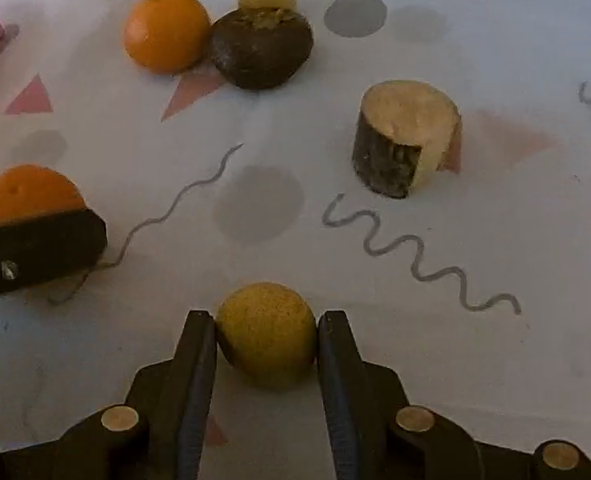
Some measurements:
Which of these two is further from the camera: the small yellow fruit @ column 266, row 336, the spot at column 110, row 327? The spot at column 110, row 327.
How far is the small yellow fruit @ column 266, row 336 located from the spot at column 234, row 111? 10.7 centimeters.
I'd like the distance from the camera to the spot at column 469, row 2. 20.7 centimeters.
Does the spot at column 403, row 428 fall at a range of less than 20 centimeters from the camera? Yes.
